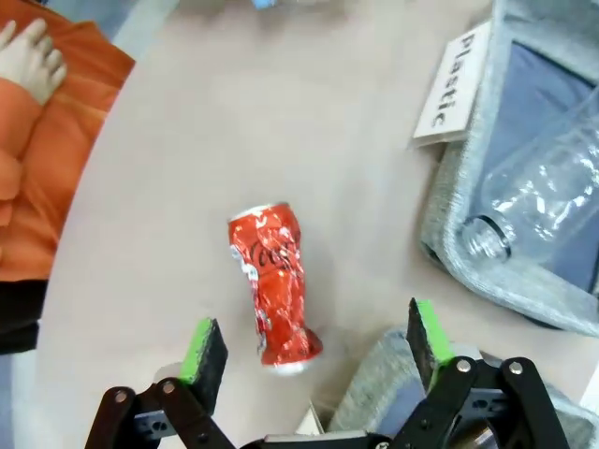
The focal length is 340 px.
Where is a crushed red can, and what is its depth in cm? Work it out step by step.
Location: (265, 234)
Edge pixels: (259, 207), (291, 373)
Span in pixels = √((291 − 259)² + (373 − 207)²) = 169 px
Real span ≈ 12.5 cm
Depth = focal length × real span ÷ span in pixels = 340 × 12.5 ÷ 169 = 25.1 cm
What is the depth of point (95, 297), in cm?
30.4
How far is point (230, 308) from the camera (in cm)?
29.0
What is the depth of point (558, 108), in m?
0.260
